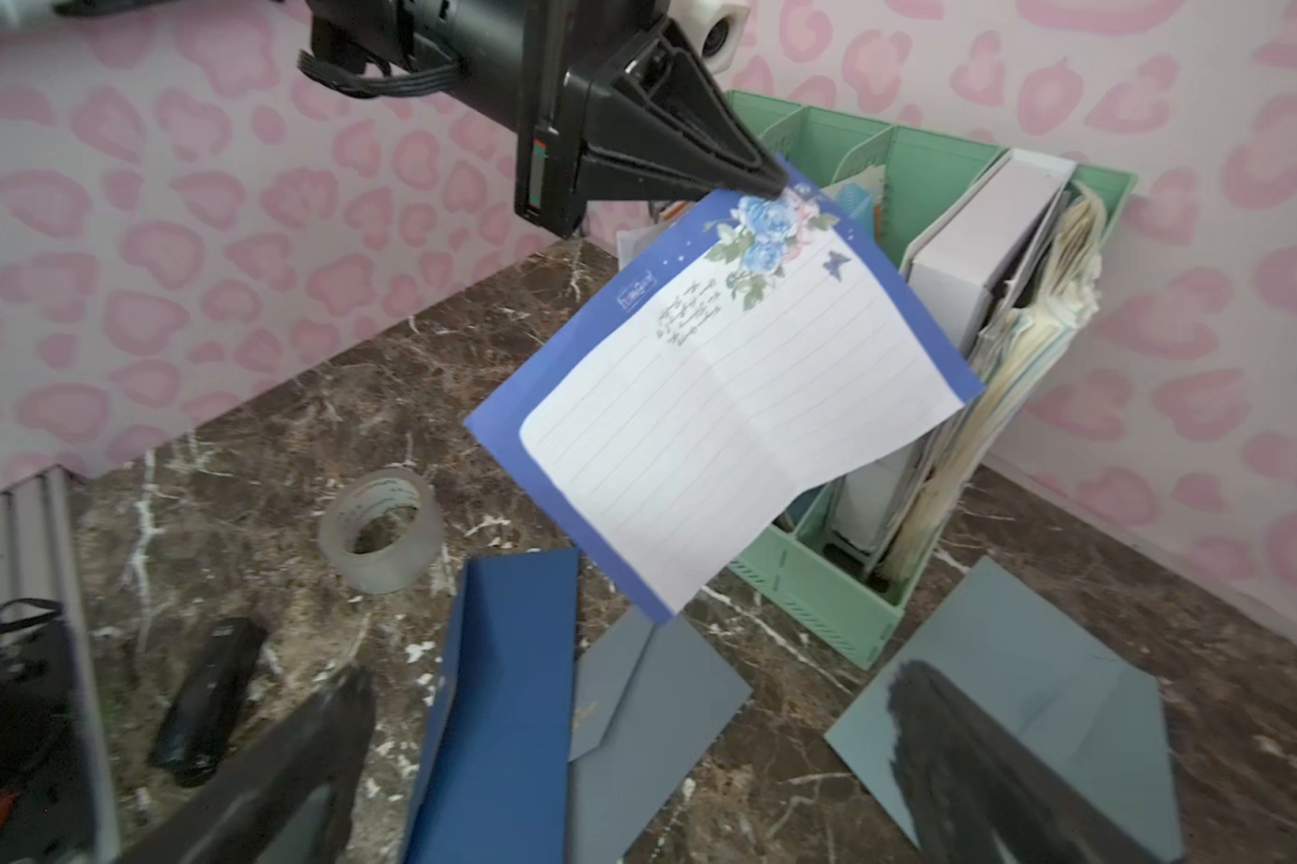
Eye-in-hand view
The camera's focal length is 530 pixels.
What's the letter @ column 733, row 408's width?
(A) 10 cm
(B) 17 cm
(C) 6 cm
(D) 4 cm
B
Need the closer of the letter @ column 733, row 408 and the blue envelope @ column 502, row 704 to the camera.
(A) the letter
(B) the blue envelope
A
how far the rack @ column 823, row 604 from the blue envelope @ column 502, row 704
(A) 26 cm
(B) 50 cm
A
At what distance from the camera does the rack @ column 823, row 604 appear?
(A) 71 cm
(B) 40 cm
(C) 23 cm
B
